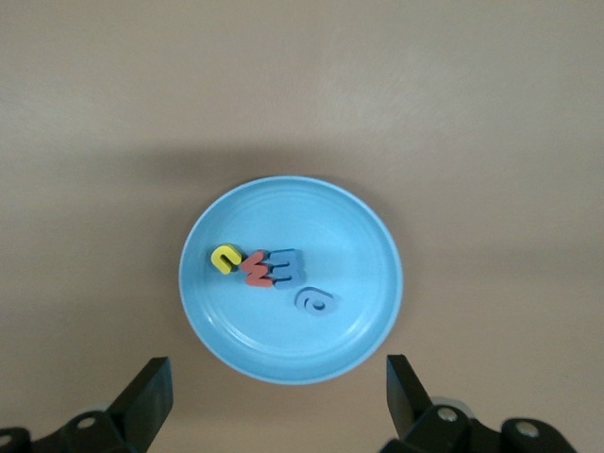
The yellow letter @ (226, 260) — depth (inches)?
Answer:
Roughly 13.3 in.
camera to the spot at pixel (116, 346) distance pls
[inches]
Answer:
Roughly 14.6 in.
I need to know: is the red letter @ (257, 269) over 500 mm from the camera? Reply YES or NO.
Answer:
NO.
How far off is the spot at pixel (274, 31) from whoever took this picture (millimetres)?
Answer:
Roughly 294 mm.
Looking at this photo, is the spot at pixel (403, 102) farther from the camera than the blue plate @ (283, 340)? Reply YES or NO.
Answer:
NO.
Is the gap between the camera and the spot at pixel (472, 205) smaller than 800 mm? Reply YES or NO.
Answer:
YES.
